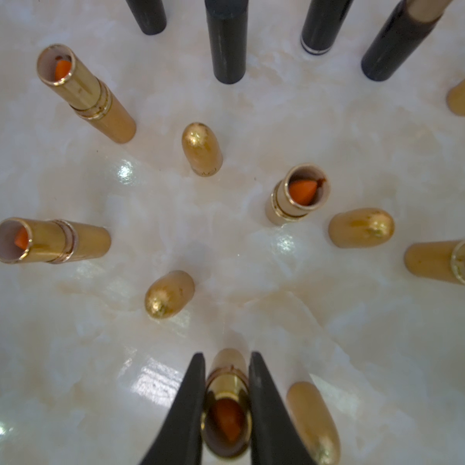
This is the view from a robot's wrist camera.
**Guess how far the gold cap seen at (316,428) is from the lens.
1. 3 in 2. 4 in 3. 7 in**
2

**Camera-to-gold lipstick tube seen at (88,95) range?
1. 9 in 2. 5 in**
2

